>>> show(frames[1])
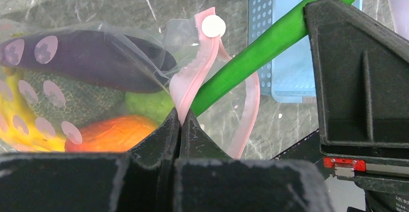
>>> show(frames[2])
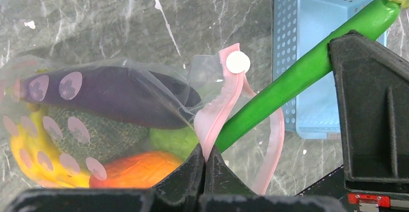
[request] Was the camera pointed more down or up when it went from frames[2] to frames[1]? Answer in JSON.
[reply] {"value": "down"}
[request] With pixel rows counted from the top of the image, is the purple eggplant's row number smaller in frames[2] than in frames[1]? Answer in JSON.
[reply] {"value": "no"}
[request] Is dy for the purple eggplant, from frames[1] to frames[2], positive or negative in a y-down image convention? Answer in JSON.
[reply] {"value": "positive"}
